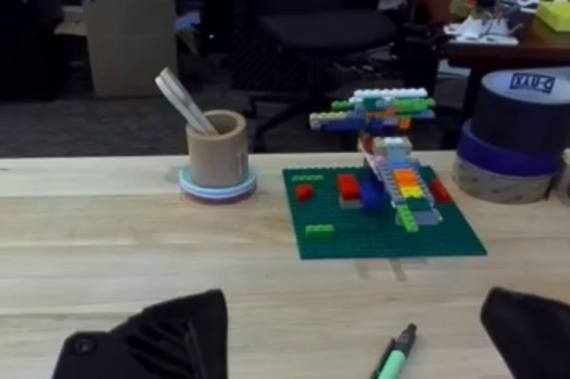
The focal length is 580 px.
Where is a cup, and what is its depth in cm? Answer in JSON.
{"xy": [217, 152], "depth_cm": 54.5}
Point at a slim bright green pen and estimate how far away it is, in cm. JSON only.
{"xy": [386, 375], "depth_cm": 37.5}
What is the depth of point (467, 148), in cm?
57.5
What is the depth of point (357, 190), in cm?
54.4
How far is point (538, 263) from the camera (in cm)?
48.7
